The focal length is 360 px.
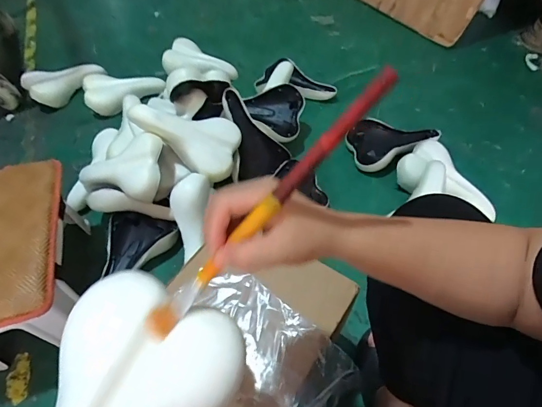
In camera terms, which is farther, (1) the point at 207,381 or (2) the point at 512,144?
(2) the point at 512,144

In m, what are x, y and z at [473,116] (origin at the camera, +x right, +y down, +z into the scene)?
(0.657, -0.284, 1.165)

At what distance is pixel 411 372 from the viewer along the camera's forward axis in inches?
16.12

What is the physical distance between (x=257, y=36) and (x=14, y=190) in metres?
1.091

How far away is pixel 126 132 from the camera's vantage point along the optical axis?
90.7 cm

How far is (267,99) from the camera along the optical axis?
1021mm

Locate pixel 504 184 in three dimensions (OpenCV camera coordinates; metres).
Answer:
(0.634, -0.052, 0.975)

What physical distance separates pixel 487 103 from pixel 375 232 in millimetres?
1153

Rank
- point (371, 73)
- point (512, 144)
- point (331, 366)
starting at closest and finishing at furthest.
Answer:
point (331, 366), point (512, 144), point (371, 73)

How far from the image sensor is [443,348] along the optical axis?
381 mm

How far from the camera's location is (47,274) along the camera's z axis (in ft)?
1.959

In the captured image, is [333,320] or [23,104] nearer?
[333,320]

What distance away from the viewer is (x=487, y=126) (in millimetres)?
1123

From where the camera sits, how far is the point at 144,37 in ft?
3.988

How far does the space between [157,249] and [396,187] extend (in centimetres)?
63.2

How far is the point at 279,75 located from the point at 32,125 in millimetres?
808

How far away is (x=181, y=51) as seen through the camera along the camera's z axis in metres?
1.206

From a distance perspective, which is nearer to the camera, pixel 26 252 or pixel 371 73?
pixel 26 252

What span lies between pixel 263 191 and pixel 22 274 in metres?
0.507

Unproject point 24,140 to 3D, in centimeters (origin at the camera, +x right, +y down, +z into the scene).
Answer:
(-74.5, -18.9, 108.2)

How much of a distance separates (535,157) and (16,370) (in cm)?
138.5

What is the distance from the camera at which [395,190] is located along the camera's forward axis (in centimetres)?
96.9

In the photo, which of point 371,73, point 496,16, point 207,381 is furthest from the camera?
point 496,16
